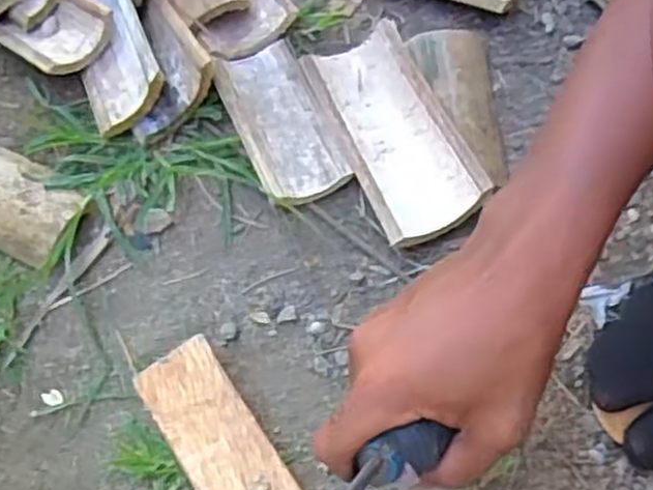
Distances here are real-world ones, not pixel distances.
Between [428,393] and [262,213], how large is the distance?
263 mm

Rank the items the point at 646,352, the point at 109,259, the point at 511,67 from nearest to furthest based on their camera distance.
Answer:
the point at 646,352 → the point at 109,259 → the point at 511,67

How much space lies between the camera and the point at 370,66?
1.935 feet

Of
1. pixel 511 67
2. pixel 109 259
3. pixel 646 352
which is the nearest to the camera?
pixel 646 352

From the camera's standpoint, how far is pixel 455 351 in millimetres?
320

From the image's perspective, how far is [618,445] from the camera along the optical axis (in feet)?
1.597

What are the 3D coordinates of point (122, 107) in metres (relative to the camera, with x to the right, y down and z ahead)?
(-0.147, -0.099, 0.550)

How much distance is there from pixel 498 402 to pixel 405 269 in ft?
0.732

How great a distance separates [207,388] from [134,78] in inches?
9.20

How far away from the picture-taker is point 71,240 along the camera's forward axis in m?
0.524

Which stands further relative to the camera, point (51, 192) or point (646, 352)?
point (51, 192)

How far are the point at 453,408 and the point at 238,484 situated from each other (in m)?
0.166

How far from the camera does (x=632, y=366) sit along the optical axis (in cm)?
48.5

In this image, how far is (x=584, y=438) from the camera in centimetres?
49.0

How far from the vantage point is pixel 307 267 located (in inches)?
21.16

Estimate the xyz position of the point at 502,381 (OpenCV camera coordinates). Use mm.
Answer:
(72, 56, 318)

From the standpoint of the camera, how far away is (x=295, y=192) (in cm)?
54.1

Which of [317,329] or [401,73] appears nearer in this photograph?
[317,329]

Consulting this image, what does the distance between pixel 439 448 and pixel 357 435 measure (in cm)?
3.8

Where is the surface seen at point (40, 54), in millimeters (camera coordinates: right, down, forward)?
(-211, -141, 563)

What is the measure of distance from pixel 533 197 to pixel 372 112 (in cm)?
25.9

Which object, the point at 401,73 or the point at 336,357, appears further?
the point at 401,73

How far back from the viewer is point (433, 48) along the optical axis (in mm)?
590
